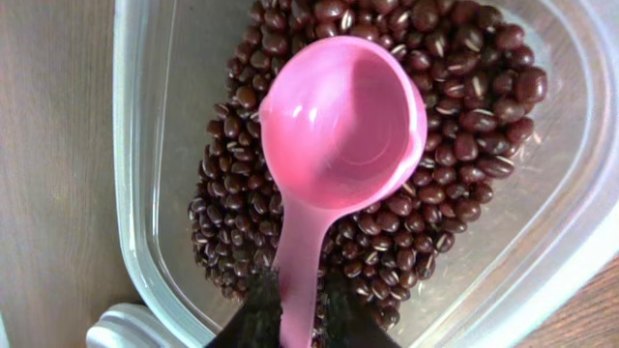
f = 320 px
the pink scoop at (338, 127) forward distance from tips along the gripper's pointing direction (m) ... 0.02
left/right shift for the pink scoop at (338, 127) (m; positive means right) ... +0.01
